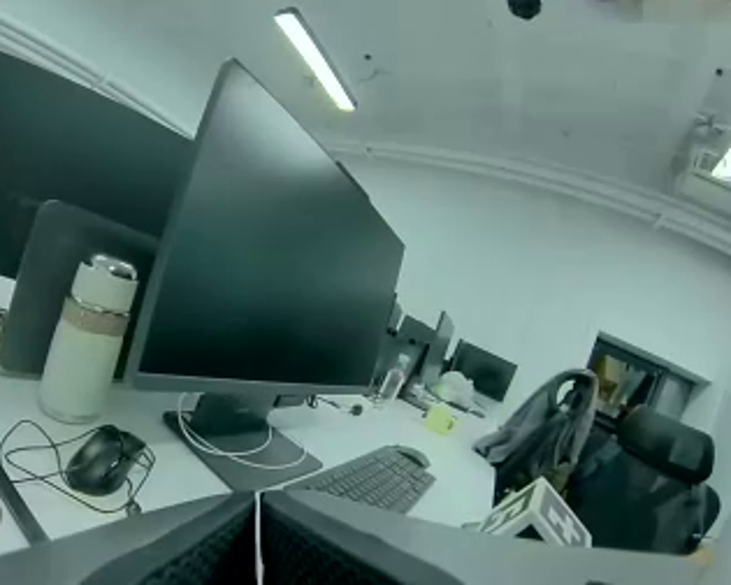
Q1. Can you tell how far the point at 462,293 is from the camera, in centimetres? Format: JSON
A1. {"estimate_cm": 359}

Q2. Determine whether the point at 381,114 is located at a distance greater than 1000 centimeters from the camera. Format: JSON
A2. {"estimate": false}

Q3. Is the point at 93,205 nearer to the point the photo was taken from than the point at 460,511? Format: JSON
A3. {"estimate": true}

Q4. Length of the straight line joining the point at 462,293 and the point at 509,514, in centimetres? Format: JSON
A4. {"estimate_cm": 347}

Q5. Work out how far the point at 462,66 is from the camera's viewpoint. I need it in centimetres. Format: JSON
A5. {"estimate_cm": 303}

